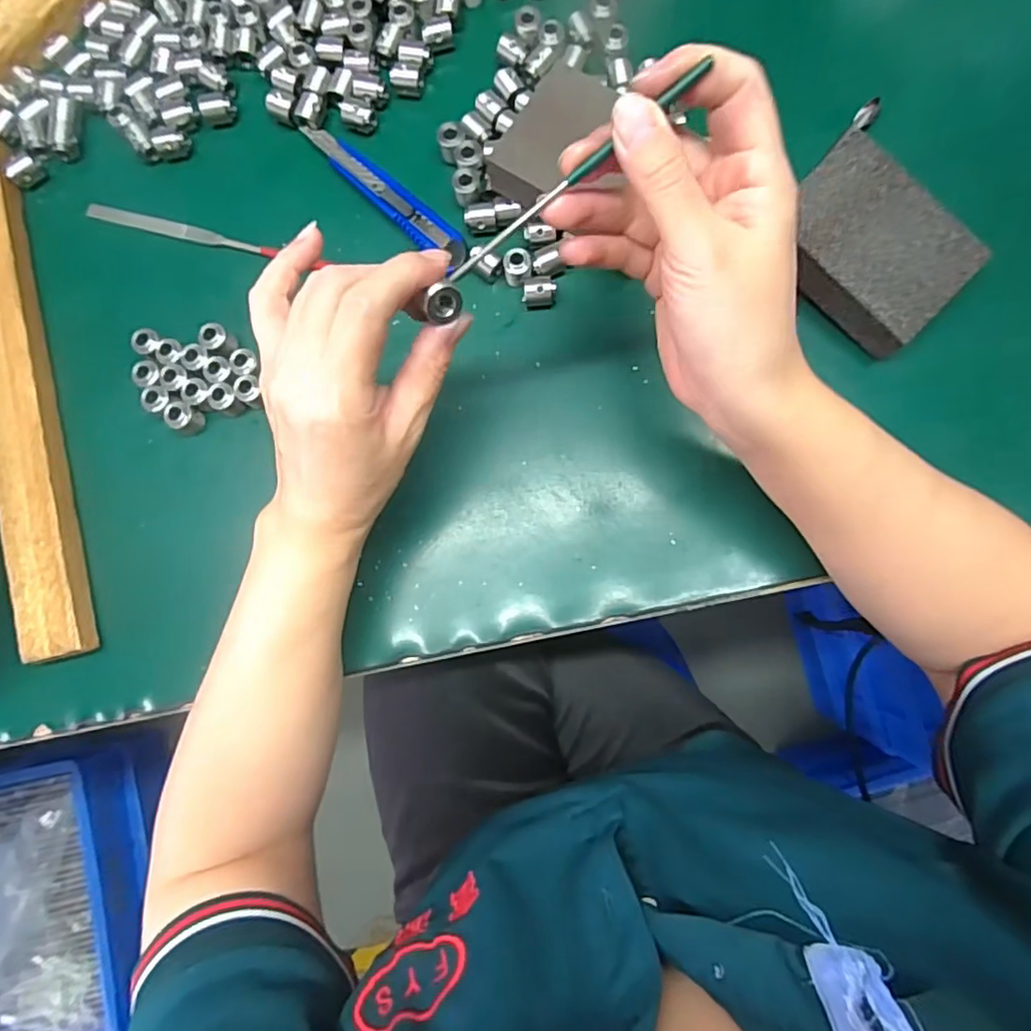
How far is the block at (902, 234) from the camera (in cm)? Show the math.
Edges: (801, 181), (939, 312)
Actual size across the line of sight ≈ 10.1 cm
Size in the image = √((939 - 801)² + (312 - 181)²) = 190 px
Focal length ≈ 600 px
Distance = focal length · actual size / size in the image = 600 · 10.1 / 190 = 31.9 cm
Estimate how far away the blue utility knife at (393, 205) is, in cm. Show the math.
Edges: (300, 127), (462, 261)
Actual size across the line of sight ≈ 12.4 cm
Size in the image = √((462 - 300)² + (261 - 127)²) = 210 px
Distance = focal length · actual size / size in the image = 600 · 12.4 / 210 = 35.4 cm
